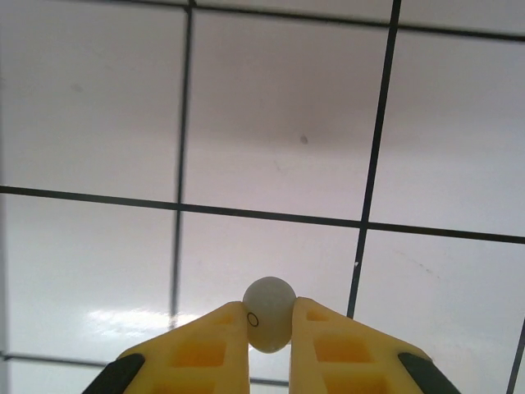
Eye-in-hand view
Query: Is the small pale earbud less than 2.3 cm from where the fingers end?
A: Yes
B: No
Result: A
